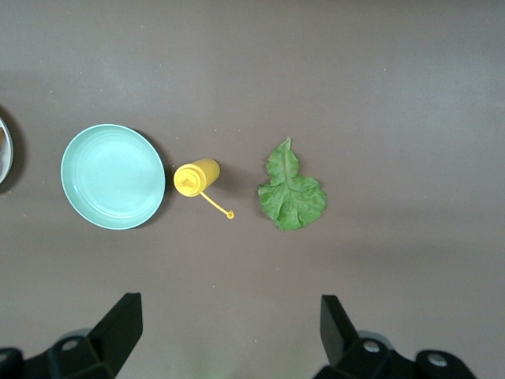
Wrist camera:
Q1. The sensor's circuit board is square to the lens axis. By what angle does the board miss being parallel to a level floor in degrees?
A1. 11°.

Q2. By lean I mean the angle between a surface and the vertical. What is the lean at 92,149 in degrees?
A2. 76°.

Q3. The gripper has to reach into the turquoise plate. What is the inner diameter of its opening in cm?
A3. 18.6 cm.

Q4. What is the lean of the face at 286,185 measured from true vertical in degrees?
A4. 84°.

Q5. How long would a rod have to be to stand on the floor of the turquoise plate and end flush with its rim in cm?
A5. 1.9 cm.

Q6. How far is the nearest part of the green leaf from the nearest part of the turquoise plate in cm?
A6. 17.3 cm.

